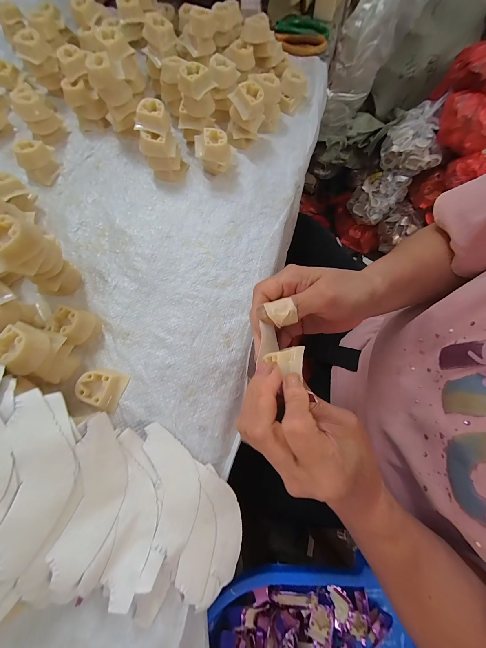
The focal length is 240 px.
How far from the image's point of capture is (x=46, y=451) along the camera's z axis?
16.8 cm

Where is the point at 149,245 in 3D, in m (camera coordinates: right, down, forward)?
(-0.118, -0.100, 0.303)

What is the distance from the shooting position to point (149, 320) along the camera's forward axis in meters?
0.274

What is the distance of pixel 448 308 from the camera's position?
217 mm

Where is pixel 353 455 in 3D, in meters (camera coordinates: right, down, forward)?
(0.072, 0.085, 0.154)

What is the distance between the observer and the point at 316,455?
0.136m

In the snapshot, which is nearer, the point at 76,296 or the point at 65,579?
the point at 65,579

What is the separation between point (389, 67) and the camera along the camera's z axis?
2.937ft

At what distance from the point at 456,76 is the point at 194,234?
3.947ft

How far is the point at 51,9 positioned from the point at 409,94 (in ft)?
4.126

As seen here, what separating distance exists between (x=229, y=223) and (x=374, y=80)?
1.103 meters

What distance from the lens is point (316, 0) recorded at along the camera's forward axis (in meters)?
0.451

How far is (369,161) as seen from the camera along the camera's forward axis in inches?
41.98

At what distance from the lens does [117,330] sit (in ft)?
0.880

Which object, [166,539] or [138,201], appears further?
[138,201]

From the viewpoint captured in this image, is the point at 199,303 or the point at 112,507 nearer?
the point at 112,507

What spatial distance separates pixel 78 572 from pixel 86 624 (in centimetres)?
6.2

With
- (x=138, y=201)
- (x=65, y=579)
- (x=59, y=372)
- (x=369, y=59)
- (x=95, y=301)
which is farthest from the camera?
(x=369, y=59)

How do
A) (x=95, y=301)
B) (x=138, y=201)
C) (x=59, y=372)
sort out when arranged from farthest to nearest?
(x=138, y=201) → (x=95, y=301) → (x=59, y=372)

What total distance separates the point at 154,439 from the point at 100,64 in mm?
453

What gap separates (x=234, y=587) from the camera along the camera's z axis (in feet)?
0.872

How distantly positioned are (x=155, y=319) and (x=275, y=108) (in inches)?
14.44

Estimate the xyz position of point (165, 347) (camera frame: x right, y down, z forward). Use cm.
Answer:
(-8.6, 2.6, 26.5)
